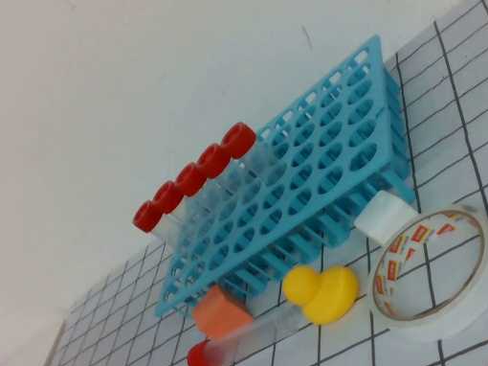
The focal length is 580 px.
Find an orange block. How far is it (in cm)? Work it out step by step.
Position in the image: (220, 313)
Edges: (206, 333), (236, 298)
Apparent span = √((236 − 206)² + (333 − 298)²) = 46 px
Physical span ≈ 3.6 cm
Distance = focal length × physical span / apparent span = 580 × 3.6 / 46 = 45.4 cm
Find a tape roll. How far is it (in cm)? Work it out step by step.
Position in the image: (442, 321)
Edges: (395, 334), (479, 212)
Apparent span = √((479 − 395)² + (334 − 212)²) = 148 px
Physical span ≈ 8.4 cm
Distance = focal length × physical span / apparent span = 580 × 8.4 / 148 = 32.9 cm
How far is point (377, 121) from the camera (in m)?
0.406
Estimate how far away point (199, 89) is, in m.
0.612
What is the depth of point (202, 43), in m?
0.577
